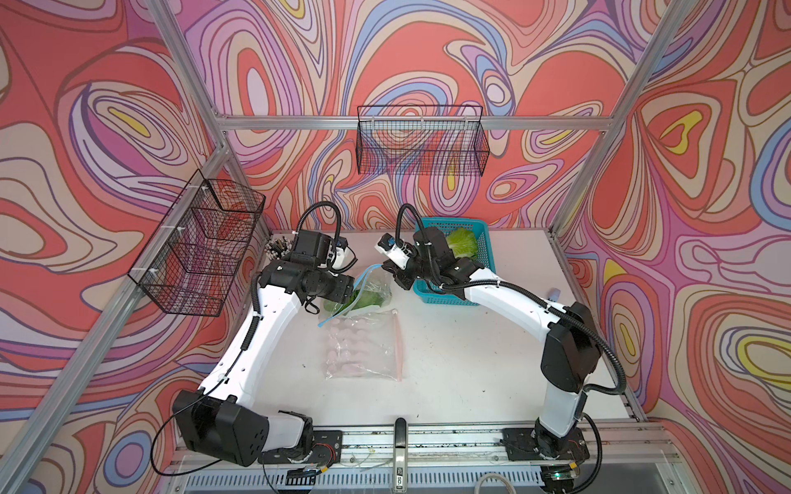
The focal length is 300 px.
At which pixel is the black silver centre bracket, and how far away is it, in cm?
(400, 424), 73.2 cm
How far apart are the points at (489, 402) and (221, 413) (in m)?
0.68
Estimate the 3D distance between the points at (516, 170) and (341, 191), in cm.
63.4
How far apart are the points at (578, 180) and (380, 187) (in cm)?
71.0
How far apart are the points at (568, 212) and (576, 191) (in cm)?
10.3
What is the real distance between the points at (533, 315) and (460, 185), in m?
0.71
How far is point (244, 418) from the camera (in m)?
0.40
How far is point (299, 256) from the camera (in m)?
0.58
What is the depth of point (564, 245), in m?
1.22
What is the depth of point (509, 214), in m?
1.22
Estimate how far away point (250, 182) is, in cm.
106.5
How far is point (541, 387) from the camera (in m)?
0.85
